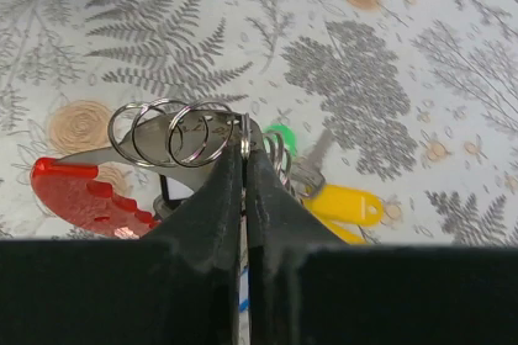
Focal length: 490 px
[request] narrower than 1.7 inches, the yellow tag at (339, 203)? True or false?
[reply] true
